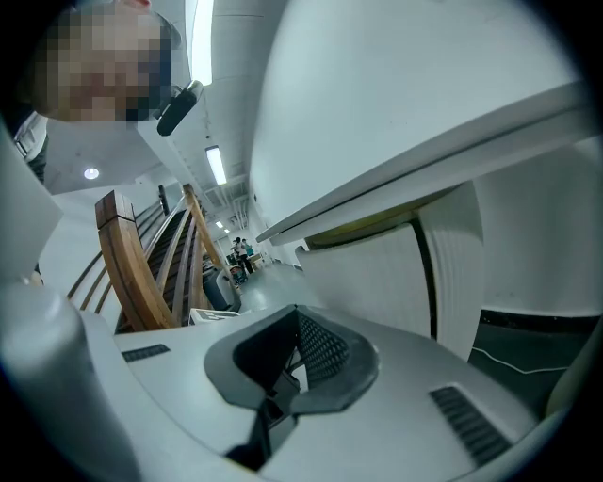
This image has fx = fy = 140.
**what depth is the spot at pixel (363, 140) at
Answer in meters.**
0.586 m.

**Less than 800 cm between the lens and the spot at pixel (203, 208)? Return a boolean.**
True

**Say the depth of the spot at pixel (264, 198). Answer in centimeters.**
254.7 cm.

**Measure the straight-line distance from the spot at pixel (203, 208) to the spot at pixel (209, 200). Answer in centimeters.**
36.5 cm.

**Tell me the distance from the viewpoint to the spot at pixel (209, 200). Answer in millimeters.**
3249 mm.

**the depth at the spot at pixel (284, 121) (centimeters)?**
100.4 cm.

